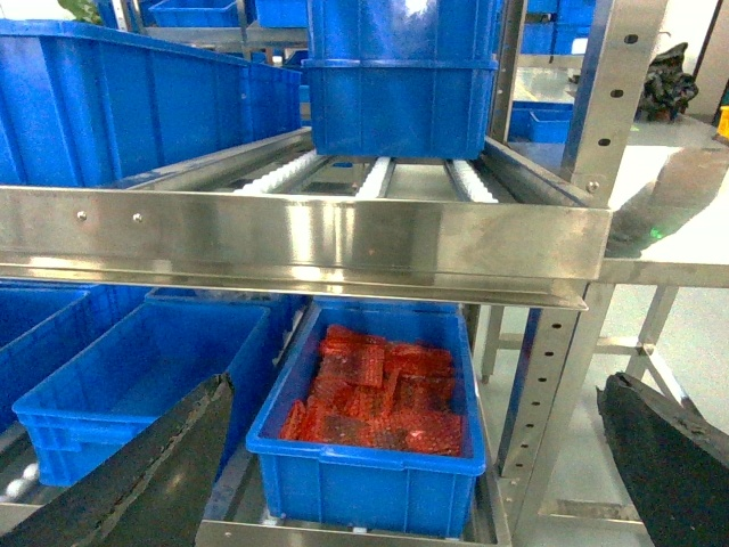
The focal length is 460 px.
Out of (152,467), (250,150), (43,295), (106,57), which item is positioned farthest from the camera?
(43,295)

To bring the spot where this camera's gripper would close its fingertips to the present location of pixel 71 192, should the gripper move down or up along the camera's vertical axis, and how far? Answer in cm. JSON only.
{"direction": "up", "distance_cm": 10.5}

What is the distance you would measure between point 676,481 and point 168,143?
2.201ft

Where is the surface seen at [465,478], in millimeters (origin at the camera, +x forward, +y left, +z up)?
(660, -135, -284)

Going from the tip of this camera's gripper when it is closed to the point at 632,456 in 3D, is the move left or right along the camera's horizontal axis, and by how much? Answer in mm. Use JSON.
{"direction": "right", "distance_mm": 41}

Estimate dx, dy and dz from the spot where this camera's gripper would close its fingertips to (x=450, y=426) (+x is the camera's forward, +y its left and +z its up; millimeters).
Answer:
(716, -131, -237)

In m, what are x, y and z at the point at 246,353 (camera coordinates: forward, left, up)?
(0.920, 0.252, -0.145)

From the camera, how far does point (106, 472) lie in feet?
0.223

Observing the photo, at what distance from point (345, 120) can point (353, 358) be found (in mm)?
496

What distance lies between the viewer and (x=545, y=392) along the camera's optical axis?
27.23 inches

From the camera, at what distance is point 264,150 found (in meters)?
0.836

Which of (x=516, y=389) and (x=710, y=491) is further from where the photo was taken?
(x=516, y=389)

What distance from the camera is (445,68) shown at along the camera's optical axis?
31.45 inches

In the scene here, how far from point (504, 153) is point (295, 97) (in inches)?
24.48

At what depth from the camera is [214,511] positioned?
0.737 meters

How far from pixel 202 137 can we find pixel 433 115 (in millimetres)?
404

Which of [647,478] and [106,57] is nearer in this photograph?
[647,478]

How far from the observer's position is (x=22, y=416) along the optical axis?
72.6 centimetres

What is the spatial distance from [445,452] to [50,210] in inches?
25.11

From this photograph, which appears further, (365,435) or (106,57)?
(365,435)

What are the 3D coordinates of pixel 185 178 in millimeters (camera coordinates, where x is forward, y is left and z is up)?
(540, 220, 122)

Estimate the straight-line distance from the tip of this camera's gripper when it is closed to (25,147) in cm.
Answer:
56.1

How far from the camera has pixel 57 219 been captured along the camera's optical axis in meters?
0.430

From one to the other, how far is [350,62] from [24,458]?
963 mm

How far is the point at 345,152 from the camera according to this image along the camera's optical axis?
894 mm

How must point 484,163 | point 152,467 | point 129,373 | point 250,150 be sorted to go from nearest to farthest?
point 152,467
point 250,150
point 484,163
point 129,373

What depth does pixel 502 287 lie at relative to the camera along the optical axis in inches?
17.46
